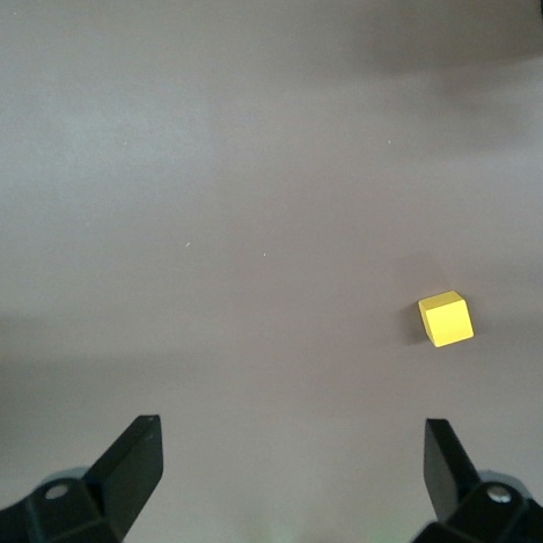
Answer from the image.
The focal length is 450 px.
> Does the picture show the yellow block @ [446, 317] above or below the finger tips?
Above
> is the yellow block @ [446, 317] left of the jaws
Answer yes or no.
No
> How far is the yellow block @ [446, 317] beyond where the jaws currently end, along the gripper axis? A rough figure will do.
38 centimeters
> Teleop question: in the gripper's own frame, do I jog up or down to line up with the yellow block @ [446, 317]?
Down
